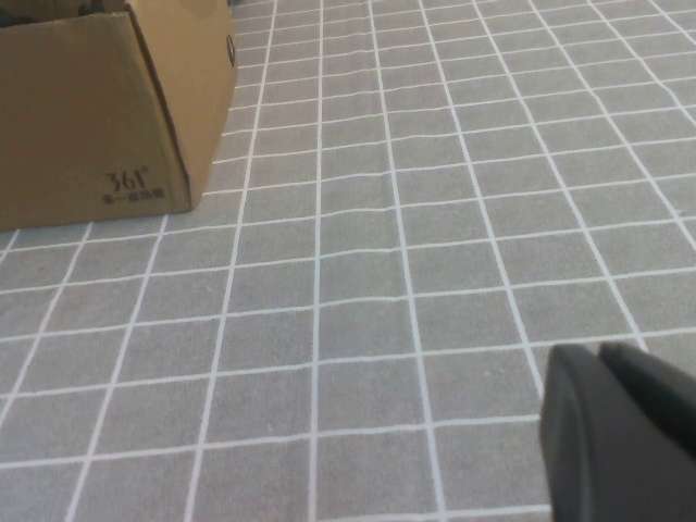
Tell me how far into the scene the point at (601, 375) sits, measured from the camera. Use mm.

101 mm

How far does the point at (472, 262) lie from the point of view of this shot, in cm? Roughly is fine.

35 cm

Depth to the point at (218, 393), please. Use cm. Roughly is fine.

30 cm

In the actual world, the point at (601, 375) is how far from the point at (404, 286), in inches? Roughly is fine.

9 in

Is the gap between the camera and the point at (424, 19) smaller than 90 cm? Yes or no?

yes

